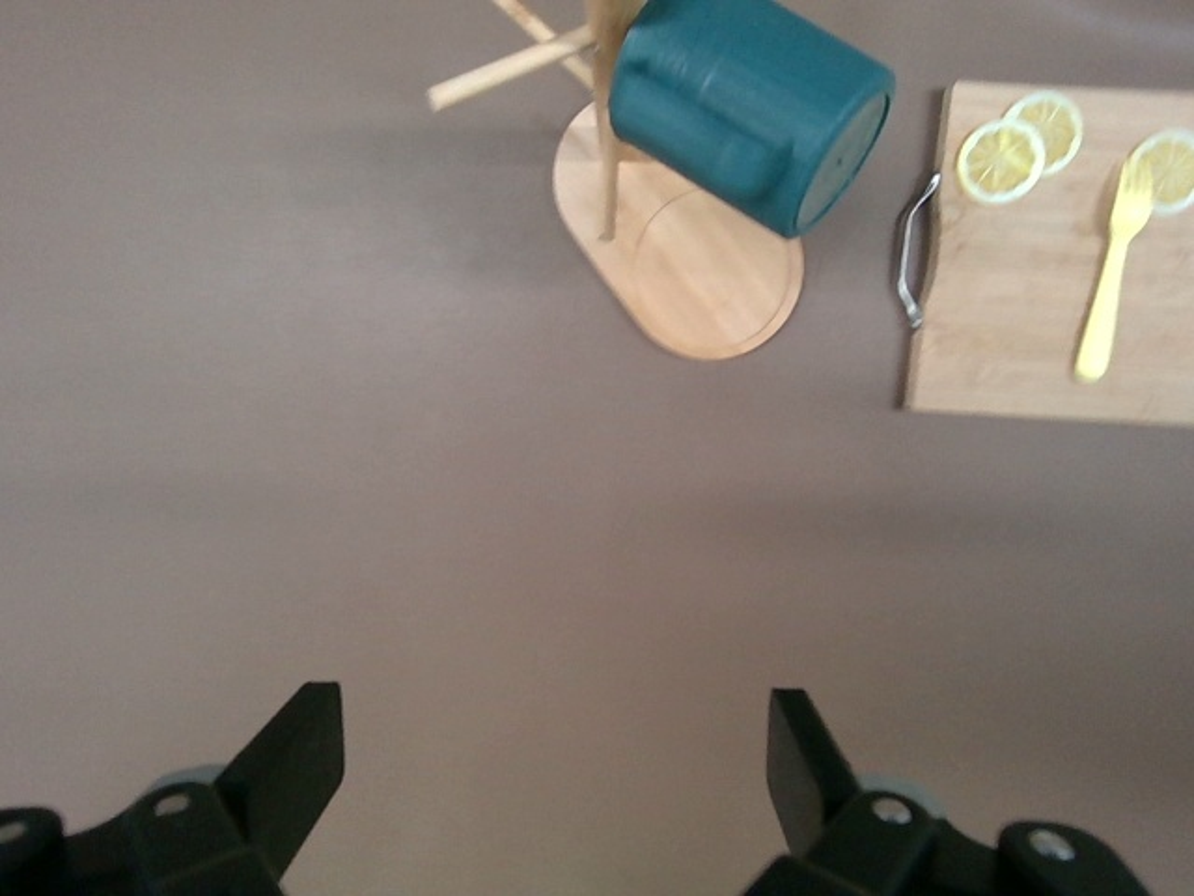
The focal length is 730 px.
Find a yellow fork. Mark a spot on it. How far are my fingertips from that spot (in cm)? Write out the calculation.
Where the fingertips would meet: pixel (557, 729), depth ≈ 16.4 cm
Yellow fork: pixel (1133, 196), depth ≈ 52.4 cm
Forward = object depth − fingertip depth = 52.4 − 16.4 = 36.0 cm
Right of the fingertips ≈ 39.8 cm
Down from the fingertips ≈ -25.2 cm
Straight-line distance = √(forward² + right² + down²) = √(36.0² + 39.8² + (-25.2)²) = 59.3 cm
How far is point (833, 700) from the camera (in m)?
0.621
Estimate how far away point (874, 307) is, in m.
0.563
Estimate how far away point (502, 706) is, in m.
0.628
